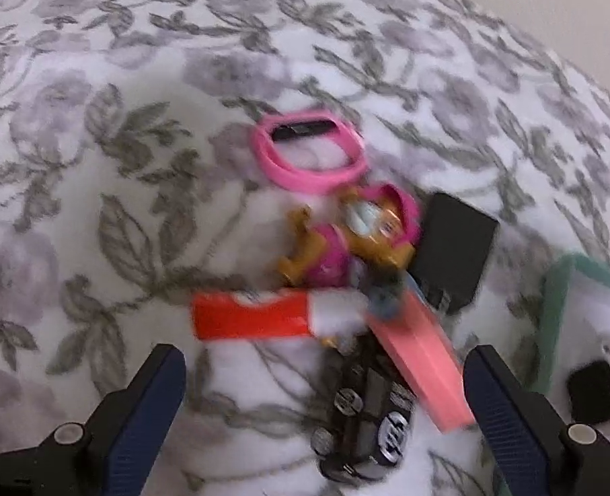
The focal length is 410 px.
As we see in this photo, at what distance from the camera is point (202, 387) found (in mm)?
174

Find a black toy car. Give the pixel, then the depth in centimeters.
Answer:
(367, 418), 15.0 centimeters

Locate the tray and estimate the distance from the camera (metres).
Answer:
(547,317), 0.196 metres

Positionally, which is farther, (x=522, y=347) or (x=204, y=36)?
(x=204, y=36)

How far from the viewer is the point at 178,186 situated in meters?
0.217

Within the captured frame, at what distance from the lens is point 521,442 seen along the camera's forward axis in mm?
74

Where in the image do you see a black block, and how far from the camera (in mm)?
(454, 257), 193 mm

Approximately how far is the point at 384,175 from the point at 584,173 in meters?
0.183

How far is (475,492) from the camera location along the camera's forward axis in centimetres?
16.6

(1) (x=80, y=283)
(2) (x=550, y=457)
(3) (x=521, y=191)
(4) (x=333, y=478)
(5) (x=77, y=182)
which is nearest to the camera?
(2) (x=550, y=457)

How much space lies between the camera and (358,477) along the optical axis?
14.3 cm

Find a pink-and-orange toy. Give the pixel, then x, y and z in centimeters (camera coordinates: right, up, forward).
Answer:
[356, 243], at (2.4, 0.2, 19.0)

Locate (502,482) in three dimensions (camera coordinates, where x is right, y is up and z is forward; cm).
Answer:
(9.7, -11.8, 16.4)

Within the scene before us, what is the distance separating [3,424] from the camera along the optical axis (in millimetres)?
146

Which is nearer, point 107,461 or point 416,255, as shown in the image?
point 107,461

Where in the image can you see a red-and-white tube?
(268, 311)

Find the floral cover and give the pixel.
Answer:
[55,60]

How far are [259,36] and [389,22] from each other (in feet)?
0.398

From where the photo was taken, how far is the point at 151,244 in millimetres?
200

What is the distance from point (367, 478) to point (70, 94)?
28.4 cm

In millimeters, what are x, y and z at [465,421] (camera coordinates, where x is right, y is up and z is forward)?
(67, -74, 155)

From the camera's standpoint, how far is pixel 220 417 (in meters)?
0.170

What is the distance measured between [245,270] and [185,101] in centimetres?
12.2
